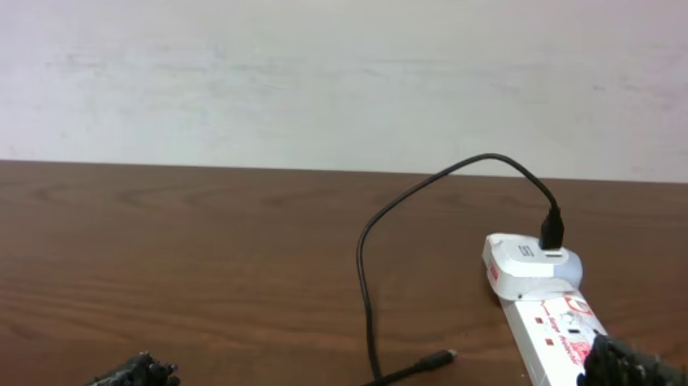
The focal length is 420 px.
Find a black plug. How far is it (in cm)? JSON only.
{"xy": [553, 222], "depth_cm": 33.4}
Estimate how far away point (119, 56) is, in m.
0.55
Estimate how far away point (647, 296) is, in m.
0.38
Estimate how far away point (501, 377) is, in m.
0.30
